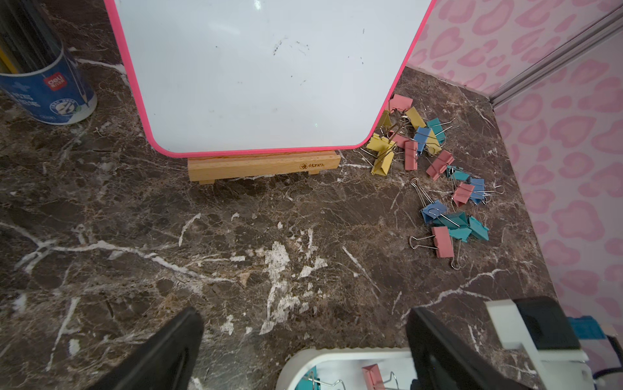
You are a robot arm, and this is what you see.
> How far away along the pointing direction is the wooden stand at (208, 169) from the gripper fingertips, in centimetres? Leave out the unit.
15.9
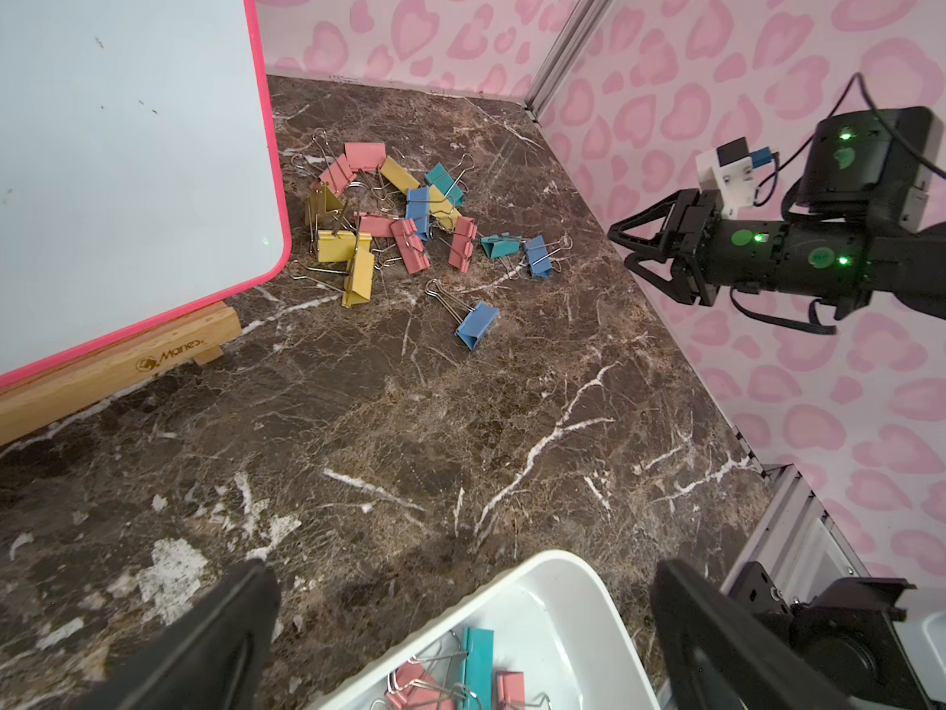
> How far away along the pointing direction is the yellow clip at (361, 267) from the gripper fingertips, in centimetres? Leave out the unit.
29.8
